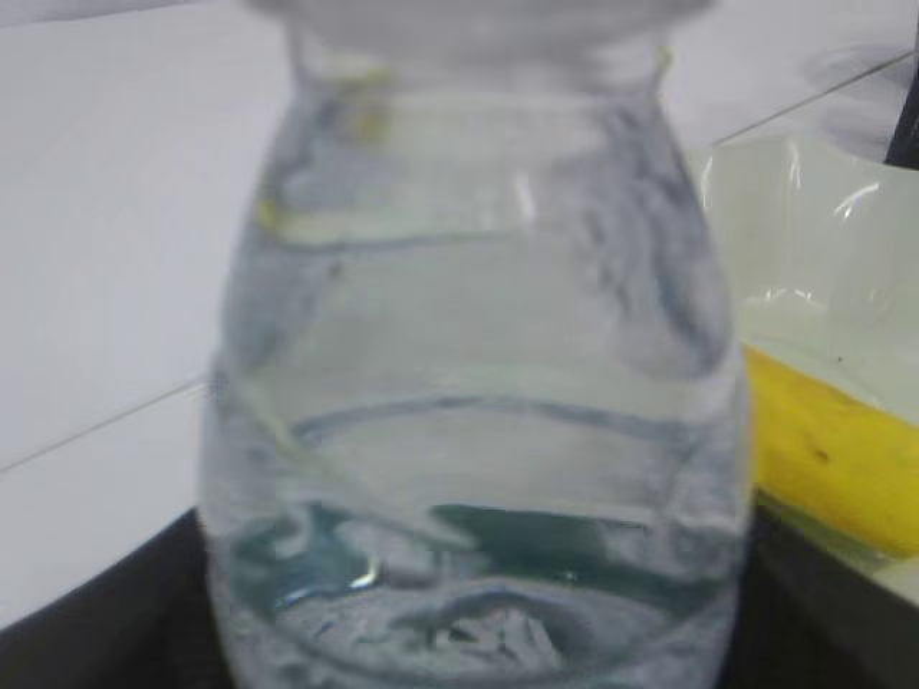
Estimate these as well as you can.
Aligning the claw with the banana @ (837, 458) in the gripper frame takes 4 in right and 1 in down.
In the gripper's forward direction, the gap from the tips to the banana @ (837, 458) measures 2 in.
